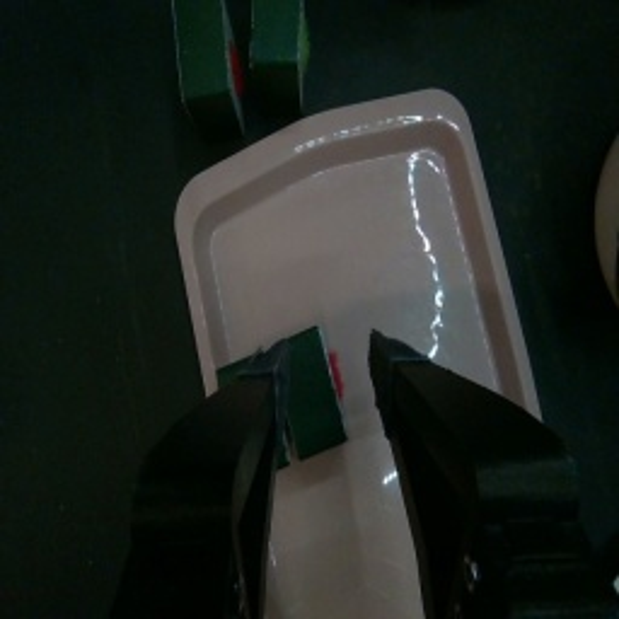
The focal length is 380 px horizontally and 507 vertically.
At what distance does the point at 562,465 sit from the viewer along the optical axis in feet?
0.238

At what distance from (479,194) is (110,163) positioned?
0.601 ft

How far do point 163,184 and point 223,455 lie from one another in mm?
143

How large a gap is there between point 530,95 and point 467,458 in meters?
0.179

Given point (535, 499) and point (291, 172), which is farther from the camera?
point (291, 172)

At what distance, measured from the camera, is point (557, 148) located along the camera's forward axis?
192mm

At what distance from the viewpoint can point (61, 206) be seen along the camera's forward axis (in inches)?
7.42

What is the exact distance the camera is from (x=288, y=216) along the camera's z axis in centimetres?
18.8

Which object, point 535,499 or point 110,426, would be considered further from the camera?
point 110,426

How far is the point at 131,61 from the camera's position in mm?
195

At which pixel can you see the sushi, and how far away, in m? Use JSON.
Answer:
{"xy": [310, 395], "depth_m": 0.158}

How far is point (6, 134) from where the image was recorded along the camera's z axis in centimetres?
19.1

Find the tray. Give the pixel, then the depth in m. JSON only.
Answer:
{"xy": [363, 230], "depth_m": 0.188}

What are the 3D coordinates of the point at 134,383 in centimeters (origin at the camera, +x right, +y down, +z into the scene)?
(-8.6, 2.7, 18.2)

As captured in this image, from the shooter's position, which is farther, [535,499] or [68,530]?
[68,530]

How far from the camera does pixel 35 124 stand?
19.2cm

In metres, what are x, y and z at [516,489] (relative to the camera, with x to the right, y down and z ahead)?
(0.039, 0.026, 0.071)

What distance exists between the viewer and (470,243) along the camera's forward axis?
185 millimetres
